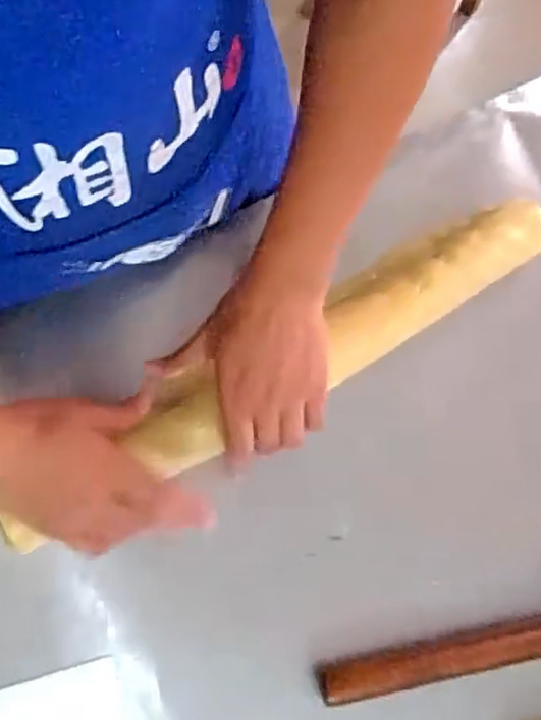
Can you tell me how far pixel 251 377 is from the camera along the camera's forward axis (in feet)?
1.718

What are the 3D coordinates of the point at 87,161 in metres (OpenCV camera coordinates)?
(-0.109, -0.117, 0.378)

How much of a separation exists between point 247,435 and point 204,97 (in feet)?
0.827

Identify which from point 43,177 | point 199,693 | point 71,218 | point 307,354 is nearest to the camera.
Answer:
point 43,177

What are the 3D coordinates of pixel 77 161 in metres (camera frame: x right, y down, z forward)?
(-0.113, -0.117, 0.375)

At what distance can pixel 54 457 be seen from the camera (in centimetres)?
48.2

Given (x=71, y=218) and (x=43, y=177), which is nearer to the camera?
(x=43, y=177)

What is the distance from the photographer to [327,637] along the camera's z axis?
0.607 meters

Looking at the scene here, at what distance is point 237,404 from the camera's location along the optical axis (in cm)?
52.9

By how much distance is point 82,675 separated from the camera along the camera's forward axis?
0.559 meters

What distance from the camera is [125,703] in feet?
1.853

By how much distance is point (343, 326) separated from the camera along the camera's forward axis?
2.123 ft

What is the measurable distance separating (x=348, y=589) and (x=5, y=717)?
29.5cm

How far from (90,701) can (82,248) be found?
36.0cm

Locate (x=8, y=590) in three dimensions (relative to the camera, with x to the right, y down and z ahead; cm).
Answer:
(-22.3, 19.1, 56.6)

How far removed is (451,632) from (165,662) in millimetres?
233

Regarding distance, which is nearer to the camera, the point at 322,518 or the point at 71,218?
the point at 71,218

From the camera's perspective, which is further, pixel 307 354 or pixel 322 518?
pixel 322 518

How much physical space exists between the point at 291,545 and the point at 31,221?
1.197 ft

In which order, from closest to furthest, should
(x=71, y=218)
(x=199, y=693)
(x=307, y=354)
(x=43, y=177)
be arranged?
(x=43, y=177) < (x=71, y=218) < (x=307, y=354) < (x=199, y=693)

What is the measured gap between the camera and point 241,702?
0.590 meters

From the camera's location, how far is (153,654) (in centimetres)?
57.8

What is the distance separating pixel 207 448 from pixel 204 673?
192 mm
